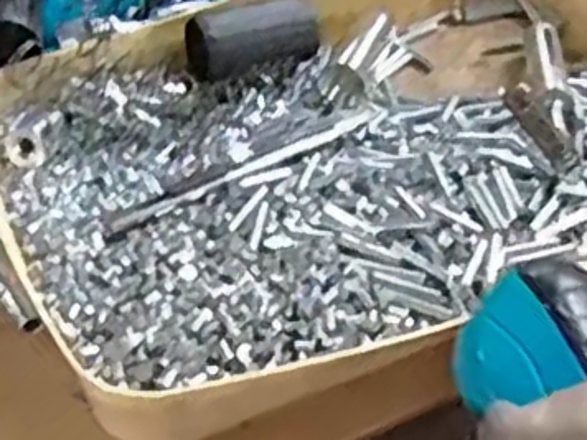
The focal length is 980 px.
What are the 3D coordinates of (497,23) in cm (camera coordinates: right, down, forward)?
(11.3, -10.9, 54.6)

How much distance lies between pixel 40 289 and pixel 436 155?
0.590 ft

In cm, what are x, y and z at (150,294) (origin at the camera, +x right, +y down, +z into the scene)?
(-5.5, 2.9, 38.0)

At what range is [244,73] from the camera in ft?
1.645

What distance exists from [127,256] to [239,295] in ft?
0.167

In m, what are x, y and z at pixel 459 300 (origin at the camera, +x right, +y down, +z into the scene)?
(0.063, 0.031, 0.375)

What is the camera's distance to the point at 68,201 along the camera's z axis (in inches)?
16.97

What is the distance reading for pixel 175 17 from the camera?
0.496 m

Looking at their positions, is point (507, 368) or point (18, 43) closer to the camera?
point (507, 368)

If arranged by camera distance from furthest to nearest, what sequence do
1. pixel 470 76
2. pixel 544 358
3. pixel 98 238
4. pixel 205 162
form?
pixel 470 76 → pixel 205 162 → pixel 98 238 → pixel 544 358

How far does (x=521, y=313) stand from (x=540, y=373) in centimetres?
1.6

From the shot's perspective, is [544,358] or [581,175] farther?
[581,175]

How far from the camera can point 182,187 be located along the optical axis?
43.2 cm

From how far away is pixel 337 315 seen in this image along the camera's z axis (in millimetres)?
371

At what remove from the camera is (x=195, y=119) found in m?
0.482

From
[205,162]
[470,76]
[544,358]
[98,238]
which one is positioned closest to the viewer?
[544,358]

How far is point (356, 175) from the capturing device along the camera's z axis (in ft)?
1.418

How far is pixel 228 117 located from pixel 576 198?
17.1 cm

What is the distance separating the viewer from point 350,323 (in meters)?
0.369

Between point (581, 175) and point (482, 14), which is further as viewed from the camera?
point (482, 14)

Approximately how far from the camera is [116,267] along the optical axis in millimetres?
392

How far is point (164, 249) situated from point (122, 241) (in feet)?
0.059
